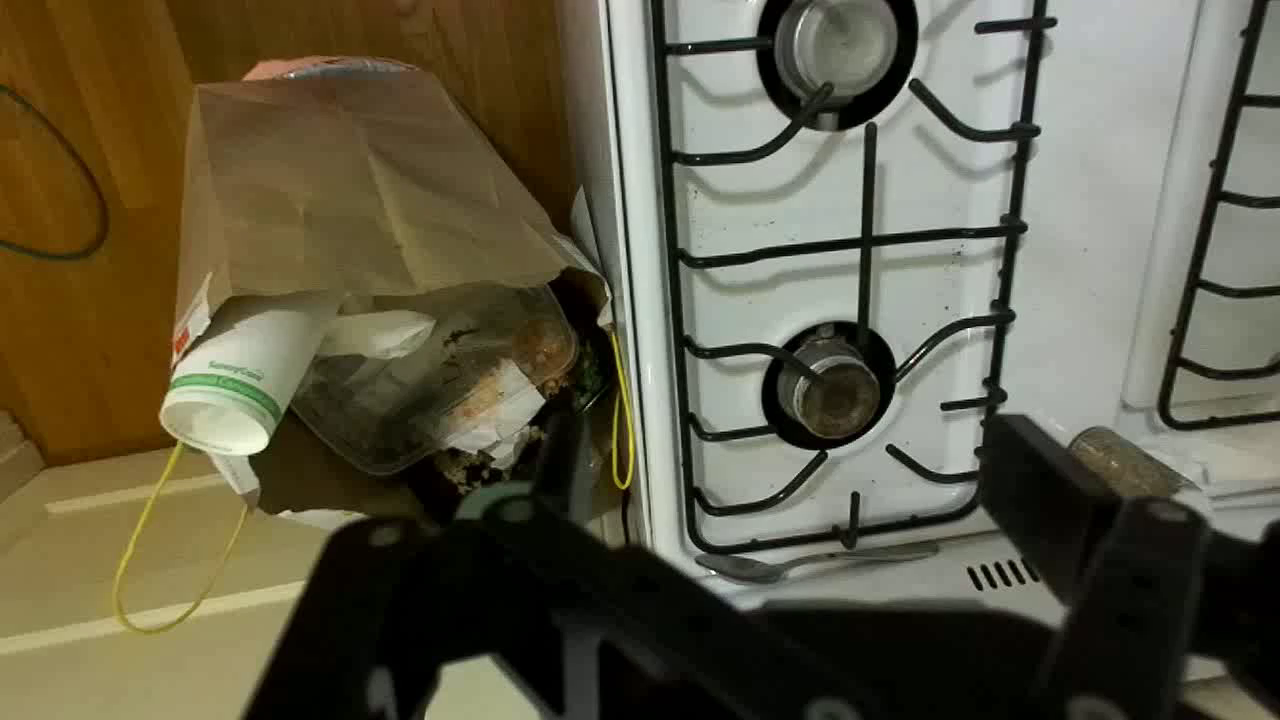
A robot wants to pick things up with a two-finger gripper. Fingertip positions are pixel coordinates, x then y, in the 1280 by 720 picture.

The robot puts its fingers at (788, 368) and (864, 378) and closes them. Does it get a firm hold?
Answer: No

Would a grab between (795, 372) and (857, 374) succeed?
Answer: No

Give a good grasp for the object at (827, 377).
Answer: [[764, 384], [882, 384]]

